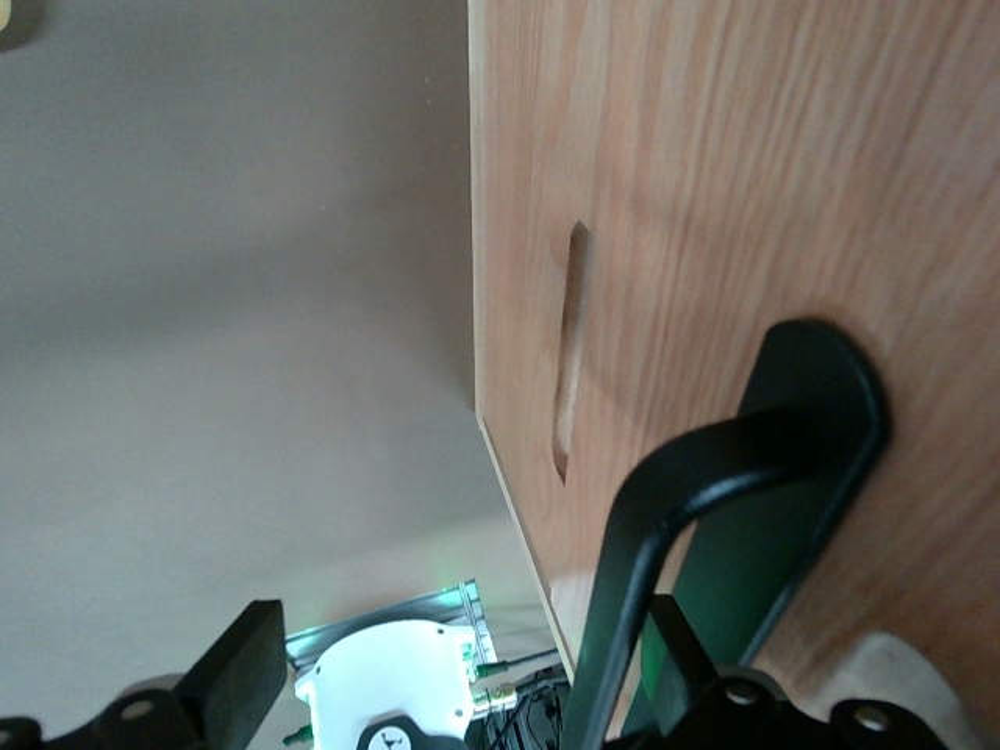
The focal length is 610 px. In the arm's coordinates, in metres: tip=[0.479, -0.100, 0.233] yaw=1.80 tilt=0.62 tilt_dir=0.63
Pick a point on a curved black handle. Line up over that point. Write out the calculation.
Curved black handle: at (689, 483)
Going straight down, the gripper lands at: (362, 207)
Offset right in the image ≈ 0.038 m
Offset up in the image ≈ 0.064 m, after correcting for the viewing angle (in raw pixels, the point is below the landing spot)
Image right, in the arm's axes = (cos(yaw), sin(yaw)) = (cos(1.80), sin(1.80)) = (-0.227, 0.974)
Image up, in the arm's axes = (-sin(yaw), cos(yaw)) = (-0.974, -0.227)
Move = offset right · image right + offset up · image up = 0.038 · (-0.227, 0.974) + 0.064 · (-0.974, -0.227) = (-0.071, 0.022) m
Goal = tip + move = (0.479, -0.100) + (-0.071, 0.022) = (0.408, -0.078) m
Length of the move = √((-0.071)² + 0.022²) = 0.074 m
Lined up to begin with (within 0.02 m)? 0.074 ≥ 0.02, so no
